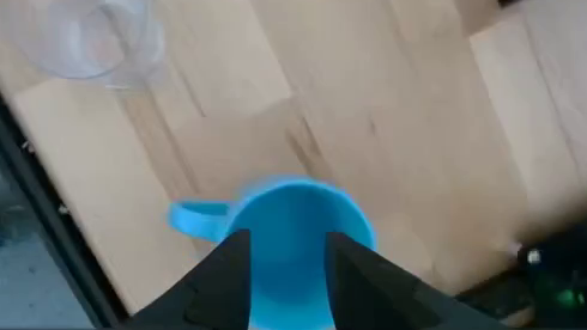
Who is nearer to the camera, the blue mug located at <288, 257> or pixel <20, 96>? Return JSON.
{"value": "blue mug located at <288, 257>"}
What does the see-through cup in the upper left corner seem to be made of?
Clear plastic or glass
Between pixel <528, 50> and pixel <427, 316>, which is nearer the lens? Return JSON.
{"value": "pixel <427, 316>"}
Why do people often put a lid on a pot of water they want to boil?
A lid traps heat, so the water boils faster.
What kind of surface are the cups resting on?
They are on a light brown wooden surface.
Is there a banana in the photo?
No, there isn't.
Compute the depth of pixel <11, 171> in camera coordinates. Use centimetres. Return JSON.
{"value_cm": 26.0}
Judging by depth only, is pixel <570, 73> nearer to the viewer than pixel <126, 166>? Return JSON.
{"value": false}
